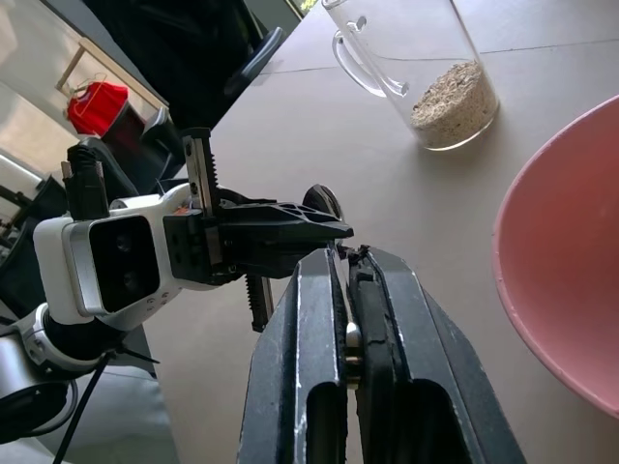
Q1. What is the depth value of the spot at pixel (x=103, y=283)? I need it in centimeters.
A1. 16.0 cm.

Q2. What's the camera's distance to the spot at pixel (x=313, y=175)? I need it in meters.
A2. 0.371 m.

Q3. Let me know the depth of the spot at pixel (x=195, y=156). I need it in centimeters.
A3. 18.6 cm.

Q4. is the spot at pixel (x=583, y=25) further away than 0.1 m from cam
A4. Yes.

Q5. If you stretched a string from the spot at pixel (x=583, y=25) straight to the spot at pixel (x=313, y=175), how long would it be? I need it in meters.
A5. 0.229 m.

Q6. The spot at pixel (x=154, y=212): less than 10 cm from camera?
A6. No.

